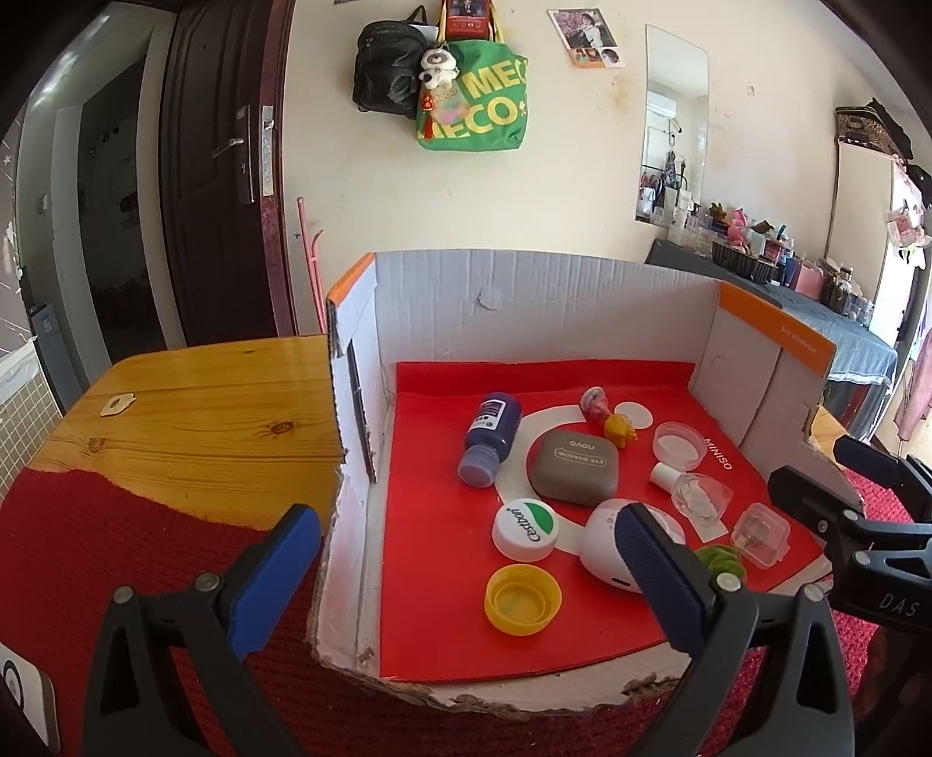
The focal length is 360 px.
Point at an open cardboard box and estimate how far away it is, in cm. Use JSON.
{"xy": [524, 298], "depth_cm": 23.8}
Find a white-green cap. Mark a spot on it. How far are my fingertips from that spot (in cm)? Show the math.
Where the fingertips would meet: at (466, 496), depth: about 13.1 cm
White-green cap: at (526, 529), depth: about 15.4 cm
Ahead = object depth - fingertip depth = 15.4 - 13.1 = 2.3 cm
Right of the fingertips: about 2.7 cm
Down from the fingertips: about 2.2 cm
Total distance = sqrt(ahead^2 + right^2 + down^2) = sqrt(2.3^2 + 2.7^2 + 2.2^2) = 4.2 cm
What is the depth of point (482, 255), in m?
0.220
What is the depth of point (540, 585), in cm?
13.3
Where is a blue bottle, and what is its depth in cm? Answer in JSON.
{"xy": [489, 427], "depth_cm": 19.7}
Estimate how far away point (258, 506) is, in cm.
17.9
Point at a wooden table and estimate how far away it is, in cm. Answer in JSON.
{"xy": [203, 407], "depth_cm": 25.4}
